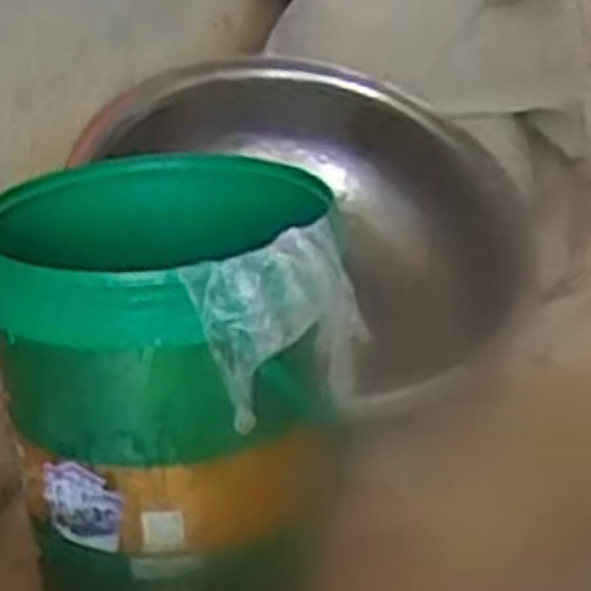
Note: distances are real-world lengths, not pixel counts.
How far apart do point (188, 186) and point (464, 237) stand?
2.082 feet

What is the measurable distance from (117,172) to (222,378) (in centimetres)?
27.5

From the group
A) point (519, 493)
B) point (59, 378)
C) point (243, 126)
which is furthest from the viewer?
point (243, 126)

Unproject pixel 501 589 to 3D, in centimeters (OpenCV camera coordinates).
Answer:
(19.1, 27.5, 114.7)

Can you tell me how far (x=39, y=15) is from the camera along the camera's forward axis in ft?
4.24

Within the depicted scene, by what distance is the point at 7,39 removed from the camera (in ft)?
3.92

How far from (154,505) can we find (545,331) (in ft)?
2.72

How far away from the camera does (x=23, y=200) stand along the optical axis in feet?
3.38

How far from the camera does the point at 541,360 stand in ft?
5.08

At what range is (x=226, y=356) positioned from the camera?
2.904 feet

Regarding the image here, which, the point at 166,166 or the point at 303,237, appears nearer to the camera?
the point at 303,237

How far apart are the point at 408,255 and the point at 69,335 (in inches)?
32.72

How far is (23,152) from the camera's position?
1.25 metres

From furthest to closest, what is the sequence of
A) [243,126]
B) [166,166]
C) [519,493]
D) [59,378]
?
[243,126]
[519,493]
[166,166]
[59,378]

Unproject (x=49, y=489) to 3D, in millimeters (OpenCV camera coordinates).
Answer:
(-200, 158, 975)

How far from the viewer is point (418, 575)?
1107 millimetres

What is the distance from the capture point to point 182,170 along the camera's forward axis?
1101 millimetres

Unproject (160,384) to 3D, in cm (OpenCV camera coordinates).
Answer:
(-9.9, 6.5, 88.9)

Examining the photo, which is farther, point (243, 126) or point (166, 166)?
point (243, 126)

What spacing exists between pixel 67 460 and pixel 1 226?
0.21m

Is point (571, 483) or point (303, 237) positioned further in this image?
point (571, 483)

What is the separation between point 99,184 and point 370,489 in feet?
1.17

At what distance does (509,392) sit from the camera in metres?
1.44
